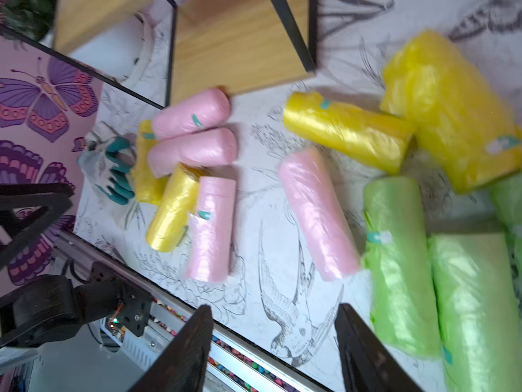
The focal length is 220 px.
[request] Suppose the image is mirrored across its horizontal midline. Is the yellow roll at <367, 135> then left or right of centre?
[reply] right
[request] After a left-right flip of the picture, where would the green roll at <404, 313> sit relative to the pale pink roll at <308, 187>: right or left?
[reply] left
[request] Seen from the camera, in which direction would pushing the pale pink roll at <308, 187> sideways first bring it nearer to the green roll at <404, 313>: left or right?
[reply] right
